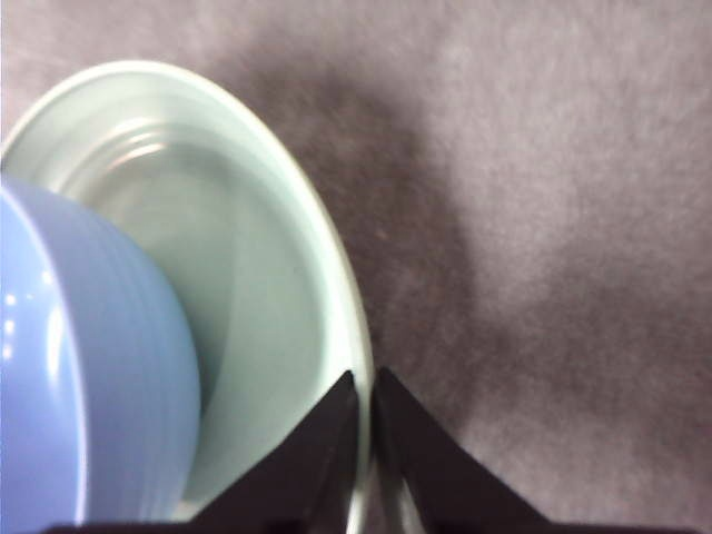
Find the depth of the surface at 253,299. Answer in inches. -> That's 5.7 in.
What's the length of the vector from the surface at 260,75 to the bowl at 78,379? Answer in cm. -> approx 13.1 cm
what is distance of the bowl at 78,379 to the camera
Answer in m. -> Roughly 0.103 m from the viewpoint.
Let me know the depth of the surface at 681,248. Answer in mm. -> Roughly 116 mm.
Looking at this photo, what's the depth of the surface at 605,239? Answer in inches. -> Maybe 4.9 in.
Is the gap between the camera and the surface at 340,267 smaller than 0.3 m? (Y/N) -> Y
